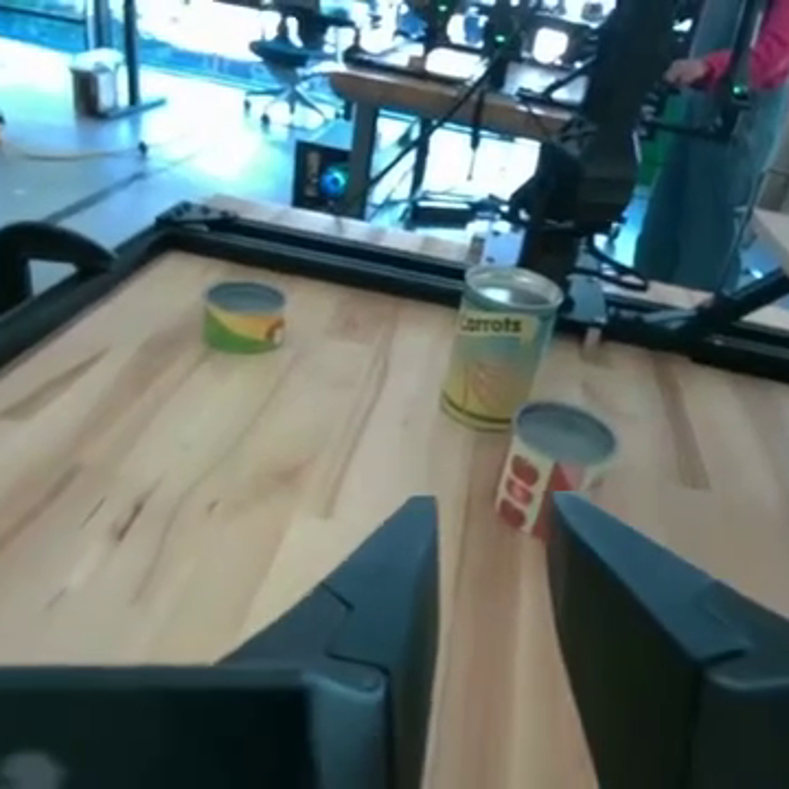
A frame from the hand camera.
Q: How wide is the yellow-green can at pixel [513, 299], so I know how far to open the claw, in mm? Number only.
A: 61
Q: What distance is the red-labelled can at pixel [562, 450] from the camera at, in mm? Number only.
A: 403
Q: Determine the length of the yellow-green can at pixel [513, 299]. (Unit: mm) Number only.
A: 113
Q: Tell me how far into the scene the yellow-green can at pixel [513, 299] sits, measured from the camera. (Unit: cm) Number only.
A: 46.6
